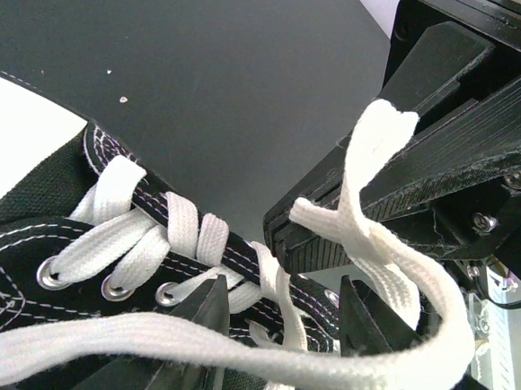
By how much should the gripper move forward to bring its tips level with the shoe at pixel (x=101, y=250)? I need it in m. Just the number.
0.008
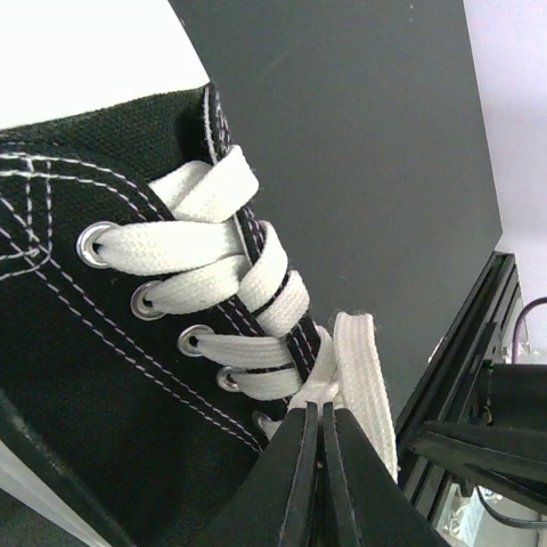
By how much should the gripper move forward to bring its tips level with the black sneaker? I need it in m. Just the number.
0.010
